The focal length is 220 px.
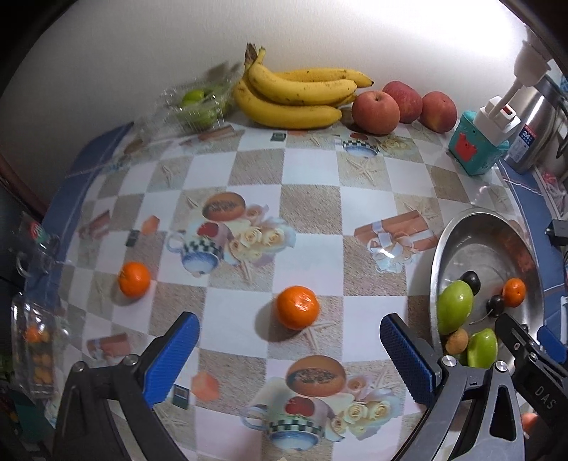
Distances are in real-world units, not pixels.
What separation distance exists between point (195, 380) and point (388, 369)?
18.2 cm

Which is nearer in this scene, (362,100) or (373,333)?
(373,333)

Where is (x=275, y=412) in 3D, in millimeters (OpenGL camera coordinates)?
(-11, -145, -154)

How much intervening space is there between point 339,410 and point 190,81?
22.47 inches

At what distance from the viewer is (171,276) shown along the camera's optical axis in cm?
21.1

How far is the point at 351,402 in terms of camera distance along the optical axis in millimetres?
154

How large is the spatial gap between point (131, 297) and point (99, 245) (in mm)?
134

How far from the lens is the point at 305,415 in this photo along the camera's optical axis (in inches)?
5.97

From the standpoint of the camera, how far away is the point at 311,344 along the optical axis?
0.586 feet

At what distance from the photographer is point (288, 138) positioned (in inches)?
10.85

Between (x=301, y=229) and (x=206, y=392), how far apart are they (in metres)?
0.189

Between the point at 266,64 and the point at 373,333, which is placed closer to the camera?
the point at 373,333

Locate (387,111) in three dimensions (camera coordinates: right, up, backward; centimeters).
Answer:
(13.8, 19.0, -23.2)

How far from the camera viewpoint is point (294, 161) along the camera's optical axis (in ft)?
0.836

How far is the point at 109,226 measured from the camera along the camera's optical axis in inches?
9.67

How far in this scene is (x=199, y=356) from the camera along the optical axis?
0.584ft

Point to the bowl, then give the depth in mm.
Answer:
(461, 227), 185 mm

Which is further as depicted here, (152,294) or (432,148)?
(432,148)
